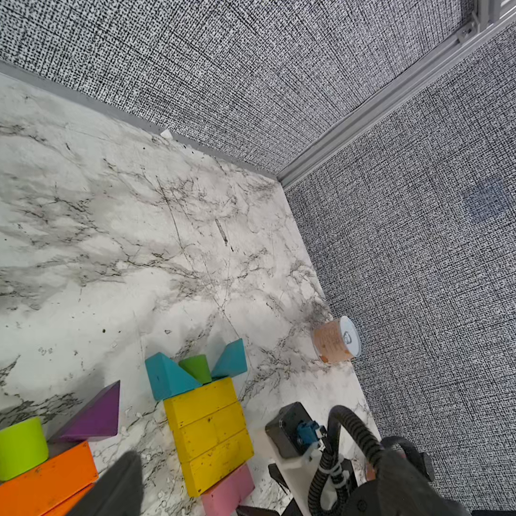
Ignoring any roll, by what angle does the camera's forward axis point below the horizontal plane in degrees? 31
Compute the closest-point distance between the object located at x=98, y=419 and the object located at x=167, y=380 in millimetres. 47
